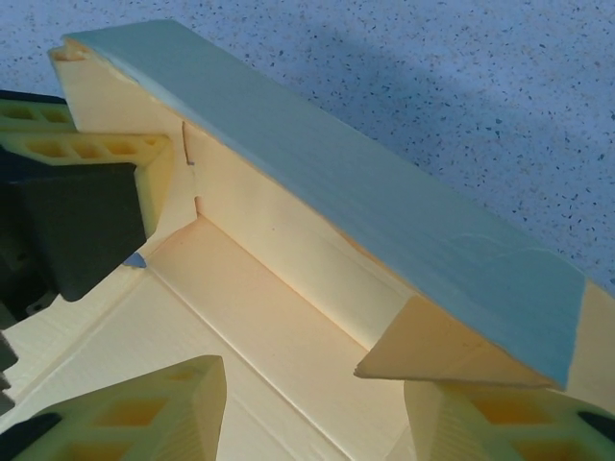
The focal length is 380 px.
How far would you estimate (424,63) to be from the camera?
280 mm

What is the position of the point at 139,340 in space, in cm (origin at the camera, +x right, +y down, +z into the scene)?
(-8.4, 5.3, 18.5)

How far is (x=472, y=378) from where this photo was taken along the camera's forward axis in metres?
0.073

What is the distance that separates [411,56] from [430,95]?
3.5 cm

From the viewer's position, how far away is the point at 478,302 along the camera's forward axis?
71mm

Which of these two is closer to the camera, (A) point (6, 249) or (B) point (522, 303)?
(B) point (522, 303)

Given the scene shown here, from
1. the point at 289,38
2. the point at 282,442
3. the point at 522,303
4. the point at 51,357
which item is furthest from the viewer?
the point at 289,38

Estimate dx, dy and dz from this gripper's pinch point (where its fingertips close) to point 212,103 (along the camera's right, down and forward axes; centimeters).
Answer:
(-2.5, -6.7, 0.1)

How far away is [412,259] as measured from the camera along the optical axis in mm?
74

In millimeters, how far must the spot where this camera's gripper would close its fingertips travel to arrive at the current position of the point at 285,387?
87

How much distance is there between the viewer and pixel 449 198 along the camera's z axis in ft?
0.295

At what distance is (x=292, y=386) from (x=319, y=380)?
13 mm

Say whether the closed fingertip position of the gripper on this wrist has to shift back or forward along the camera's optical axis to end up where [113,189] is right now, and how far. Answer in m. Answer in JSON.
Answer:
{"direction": "forward", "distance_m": 0.029}

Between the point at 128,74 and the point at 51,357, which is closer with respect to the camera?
the point at 128,74

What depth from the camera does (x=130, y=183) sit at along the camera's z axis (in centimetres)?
12.6

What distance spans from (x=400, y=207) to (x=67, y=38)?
0.336ft

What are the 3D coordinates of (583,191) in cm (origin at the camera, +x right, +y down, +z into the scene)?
(18.7, -2.9, 25.3)

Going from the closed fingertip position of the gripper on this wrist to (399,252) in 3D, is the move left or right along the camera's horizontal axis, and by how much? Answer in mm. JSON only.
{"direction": "right", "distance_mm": 17}

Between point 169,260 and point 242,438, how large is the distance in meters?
0.094

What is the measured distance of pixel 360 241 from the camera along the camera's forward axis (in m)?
0.074

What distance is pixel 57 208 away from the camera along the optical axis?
0.109 m

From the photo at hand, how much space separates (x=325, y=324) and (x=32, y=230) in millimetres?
123

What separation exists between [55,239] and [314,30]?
0.837ft

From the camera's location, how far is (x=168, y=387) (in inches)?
2.90

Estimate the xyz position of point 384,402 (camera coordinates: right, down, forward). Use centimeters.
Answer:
(3.4, 7.5, 16.6)

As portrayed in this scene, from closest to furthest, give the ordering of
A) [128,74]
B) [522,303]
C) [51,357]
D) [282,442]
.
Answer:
[522,303]
[128,74]
[282,442]
[51,357]

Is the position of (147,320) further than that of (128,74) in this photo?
Yes
